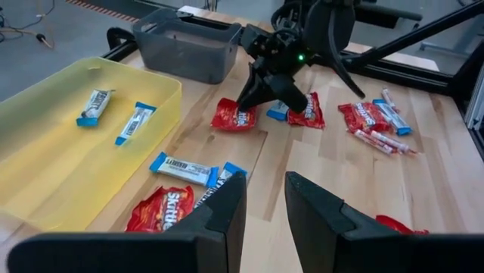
Which sideways error, left or right from the camera's view, does the red packet seen at 310,118 have when the gripper is the reference?
1: right
2: left
1
Suppose a robot drags the yellow tray seen at 66,169 a little to the right. Relative to the image, is that toward the centre or away from the centre?
1: away from the centre
2: toward the centre
2
